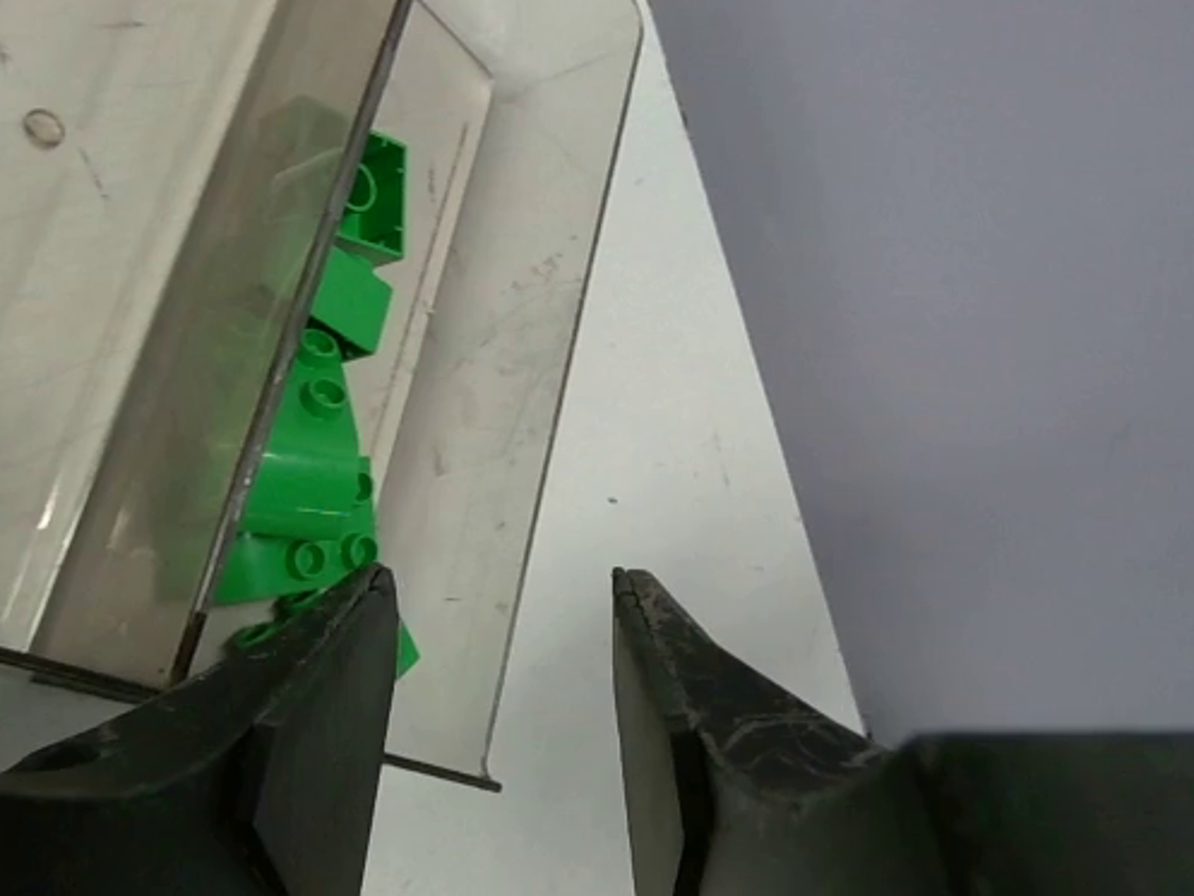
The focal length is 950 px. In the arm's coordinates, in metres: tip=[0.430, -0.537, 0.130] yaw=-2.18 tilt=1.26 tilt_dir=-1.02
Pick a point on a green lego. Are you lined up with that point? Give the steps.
Green lego: at (371, 231)
Spot straight below the gripper: (155, 605)
Error right in the picture ~ 0.038 m
Error up in the picture ~ 0.097 m
Picture right, in the arm's axes = (cos(yaw), sin(yaw)) = (cos(-2.18), sin(-2.18)) = (-0.572, -0.820)
Picture up, in the arm's axes = (-sin(yaw), cos(yaw)) = (0.820, -0.572)
Move = error right * picture right + error up * picture up = 0.038 * (-0.572, -0.820) + 0.097 * (0.820, -0.572) = (0.058, -0.087) m
Target = tip + move = (0.430, -0.537) + (0.058, -0.087) = (0.488, -0.624) m
Length of the move = sqrt(0.058**2 + (-0.087)**2) = 0.105 m
Lined up (within 0.02 m)? 0.105 >= 0.02, so no
